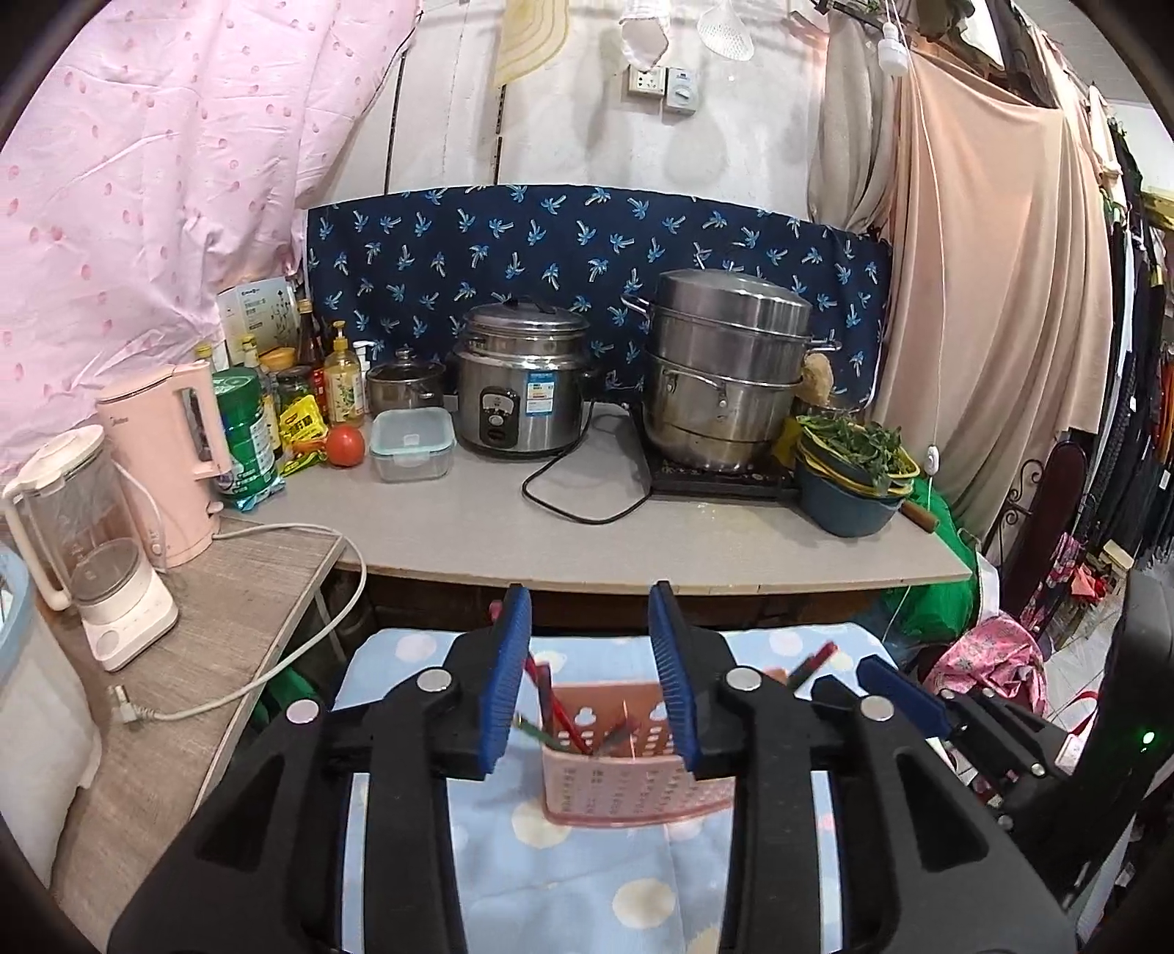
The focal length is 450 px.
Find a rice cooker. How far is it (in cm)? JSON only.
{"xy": [521, 396], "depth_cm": 75.2}
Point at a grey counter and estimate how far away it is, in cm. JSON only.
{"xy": [660, 543], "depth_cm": 64.4}
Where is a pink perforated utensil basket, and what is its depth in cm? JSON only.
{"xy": [630, 770], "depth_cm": 25.1}
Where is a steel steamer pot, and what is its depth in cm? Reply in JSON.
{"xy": [726, 374], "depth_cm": 66.1}
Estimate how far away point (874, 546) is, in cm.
67.7
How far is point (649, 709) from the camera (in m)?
0.315
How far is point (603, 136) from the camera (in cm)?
86.6
